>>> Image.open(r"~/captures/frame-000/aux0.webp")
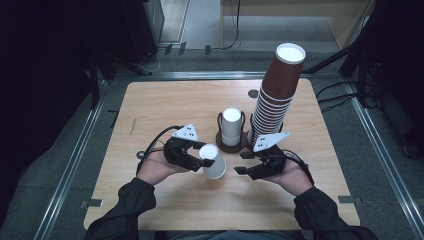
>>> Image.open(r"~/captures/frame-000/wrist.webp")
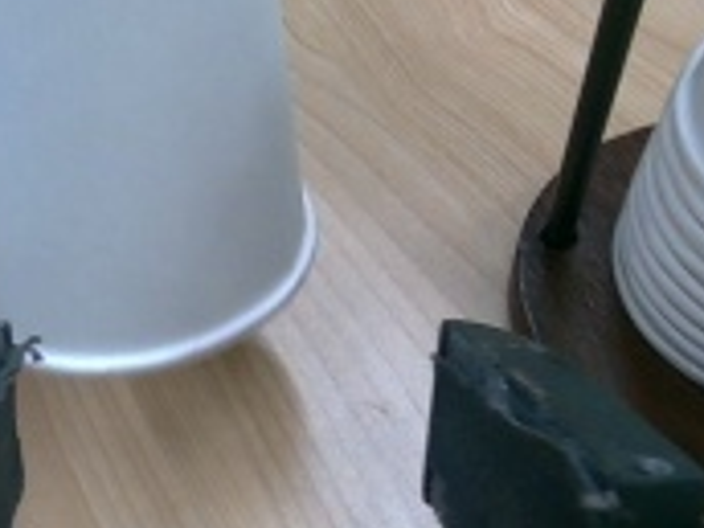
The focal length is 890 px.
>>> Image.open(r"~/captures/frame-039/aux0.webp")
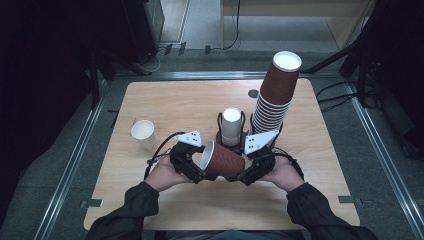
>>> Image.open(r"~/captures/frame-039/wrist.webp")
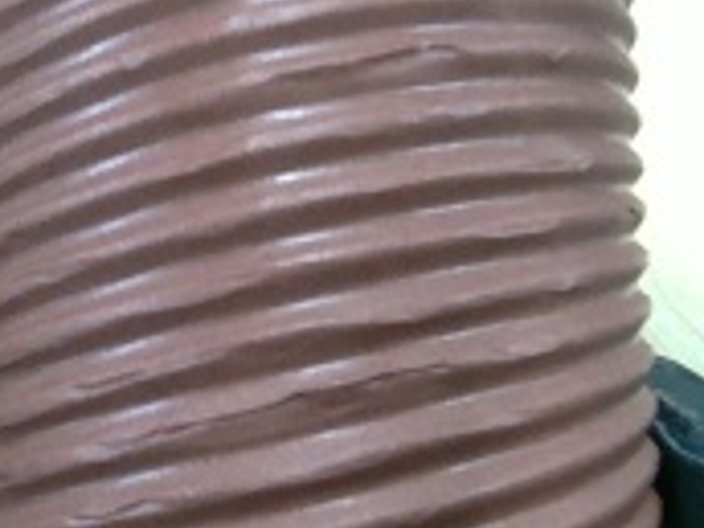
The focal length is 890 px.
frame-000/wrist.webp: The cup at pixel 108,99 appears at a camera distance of 5.0 inches.
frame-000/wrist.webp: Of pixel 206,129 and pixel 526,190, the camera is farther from pixel 526,190.
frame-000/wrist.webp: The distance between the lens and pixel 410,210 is 9.7 inches.
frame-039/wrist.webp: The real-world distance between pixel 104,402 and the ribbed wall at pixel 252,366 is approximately 0.4 inches.
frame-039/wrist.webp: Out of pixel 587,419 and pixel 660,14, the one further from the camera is pixel 660,14.
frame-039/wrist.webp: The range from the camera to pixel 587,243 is 2.7 inches.
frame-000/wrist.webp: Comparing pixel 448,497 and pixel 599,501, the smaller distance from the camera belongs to pixel 599,501.
